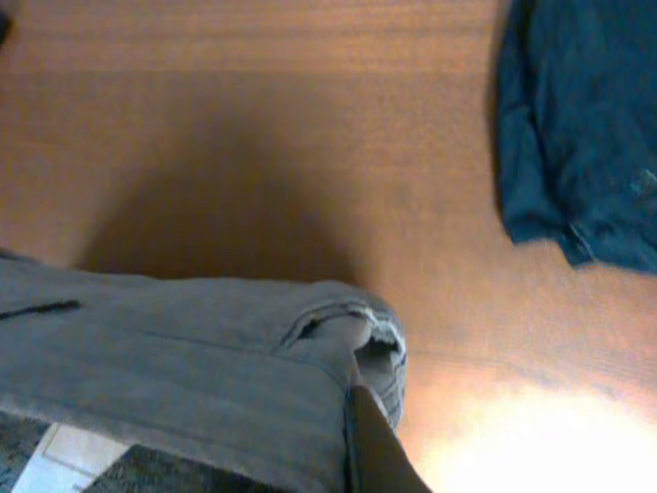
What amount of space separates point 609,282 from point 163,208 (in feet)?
1.398

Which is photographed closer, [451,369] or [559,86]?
[559,86]

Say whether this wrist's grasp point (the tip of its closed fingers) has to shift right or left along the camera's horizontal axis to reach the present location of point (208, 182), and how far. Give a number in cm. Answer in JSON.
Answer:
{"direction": "left", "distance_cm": 12.3}

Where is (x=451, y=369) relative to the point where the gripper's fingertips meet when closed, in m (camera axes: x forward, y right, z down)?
(0.299, 0.108, 0.075)

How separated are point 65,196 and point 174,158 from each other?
0.136 meters

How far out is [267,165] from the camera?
0.441m

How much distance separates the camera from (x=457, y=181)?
40.2 cm

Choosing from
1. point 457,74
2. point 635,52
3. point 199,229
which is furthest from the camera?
point 199,229

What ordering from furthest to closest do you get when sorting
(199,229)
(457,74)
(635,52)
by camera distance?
(199,229) → (457,74) → (635,52)

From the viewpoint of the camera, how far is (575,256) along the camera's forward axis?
1.212ft

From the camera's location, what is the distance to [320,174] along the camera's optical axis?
1.409 feet

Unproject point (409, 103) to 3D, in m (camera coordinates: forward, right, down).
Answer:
(0.415, 0.077, -0.134)

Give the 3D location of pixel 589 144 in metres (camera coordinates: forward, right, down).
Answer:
(0.331, 0.199, -0.078)

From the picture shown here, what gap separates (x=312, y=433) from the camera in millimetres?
70

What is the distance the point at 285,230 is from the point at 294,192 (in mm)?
38

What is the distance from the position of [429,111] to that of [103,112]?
34.6cm

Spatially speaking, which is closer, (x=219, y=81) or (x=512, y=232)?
(x=512, y=232)

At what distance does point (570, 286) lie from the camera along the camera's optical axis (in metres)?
0.377

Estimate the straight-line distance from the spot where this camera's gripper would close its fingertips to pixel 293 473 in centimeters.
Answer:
3.7

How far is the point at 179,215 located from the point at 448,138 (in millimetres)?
276

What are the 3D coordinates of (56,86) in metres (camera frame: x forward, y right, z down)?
(0.498, -0.303, -0.178)

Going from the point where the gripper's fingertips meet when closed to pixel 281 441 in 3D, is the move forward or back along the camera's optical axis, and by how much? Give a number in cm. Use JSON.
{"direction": "back", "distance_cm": 2.3}

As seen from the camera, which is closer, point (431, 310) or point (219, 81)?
point (431, 310)

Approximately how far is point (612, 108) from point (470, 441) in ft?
0.975

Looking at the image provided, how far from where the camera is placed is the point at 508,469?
1.247 ft

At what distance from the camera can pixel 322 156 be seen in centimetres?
43.0

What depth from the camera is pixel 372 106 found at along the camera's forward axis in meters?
0.422
